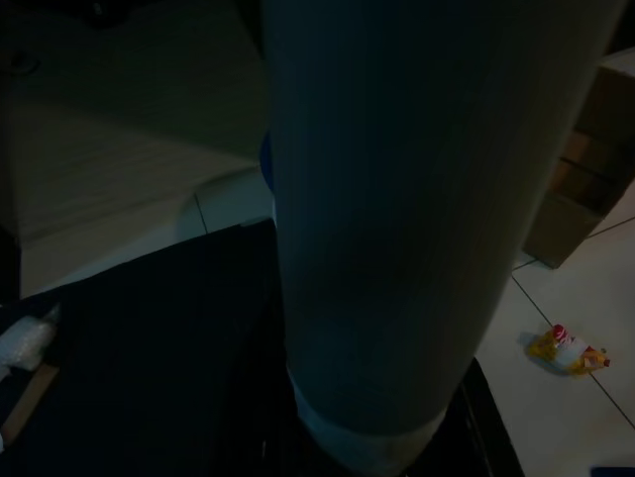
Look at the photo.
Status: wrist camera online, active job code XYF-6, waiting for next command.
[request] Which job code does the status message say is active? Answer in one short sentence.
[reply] The active job code is XYF-6.
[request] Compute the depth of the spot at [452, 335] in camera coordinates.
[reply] about 5.5 cm
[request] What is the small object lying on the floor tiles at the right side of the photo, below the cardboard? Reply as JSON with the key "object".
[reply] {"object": "crumpled yellow and red plastic wrapper"}
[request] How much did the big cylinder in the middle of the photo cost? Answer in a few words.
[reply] Can't tell from the photo
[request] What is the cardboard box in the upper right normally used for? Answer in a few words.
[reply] Packing and storing things
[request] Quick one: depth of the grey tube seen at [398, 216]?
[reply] about 4.4 cm
